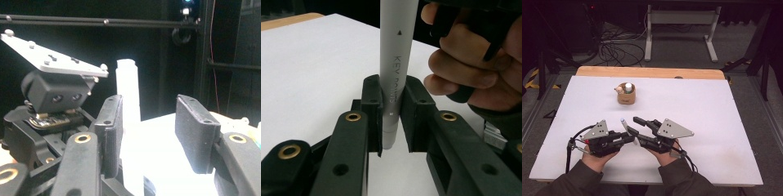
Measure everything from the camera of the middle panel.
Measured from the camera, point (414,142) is 3.5 in away.
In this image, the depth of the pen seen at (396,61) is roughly 3.4 in.
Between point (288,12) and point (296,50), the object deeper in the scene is point (288,12).
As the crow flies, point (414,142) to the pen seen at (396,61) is 1.6 in.
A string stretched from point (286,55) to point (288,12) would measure 96.8 in.
